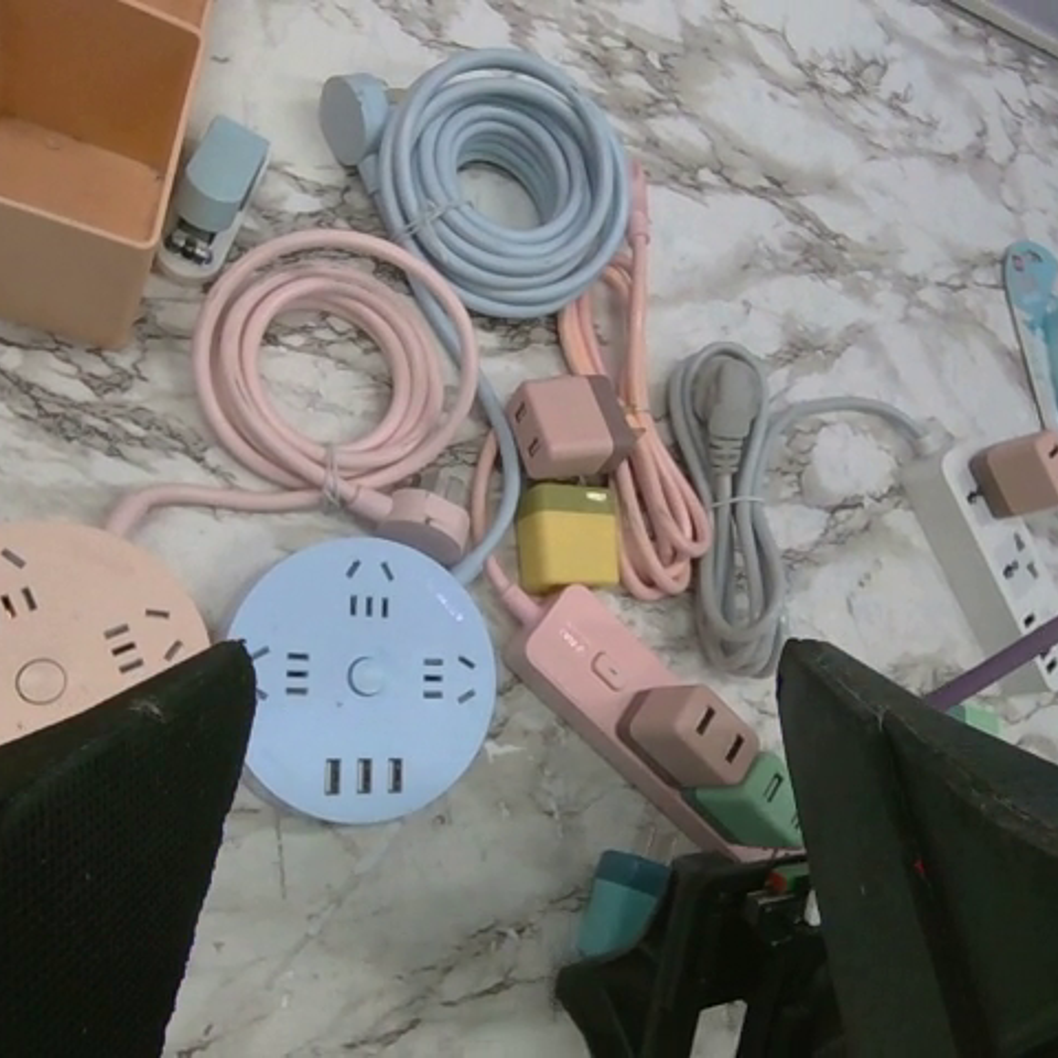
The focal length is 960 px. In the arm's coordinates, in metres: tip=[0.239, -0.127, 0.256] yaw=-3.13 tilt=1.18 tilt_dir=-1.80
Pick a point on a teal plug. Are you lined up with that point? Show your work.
Teal plug: pixel (627, 876)
Going straight down, the gripper lands at: (210, 730)
Error right in the image ≈ 0.170 m
Error up in the image ≈ -0.059 m
Image right, in the arm's axes = (cos(yaw), sin(yaw)) = (cos(-3.13), sin(-3.13)) = (-1.000, -0.012)
Image up, in the arm's axes = (-sin(yaw), cos(yaw)) = (0.012, -1.000)
Move = error right · image right + error up · image up = 0.170 · (-1.000, -0.012) + (-0.059) · (0.012, -1.000) = (-0.171, 0.057) m
Goal = tip + move = (0.239, -0.127) + (-0.171, 0.057) = (0.068, -0.070) m
Length of the move = √((-0.171)² + 0.057²) = 0.180 m
Lined up (within 0.02 m)? 0.180 ≥ 0.02, so no
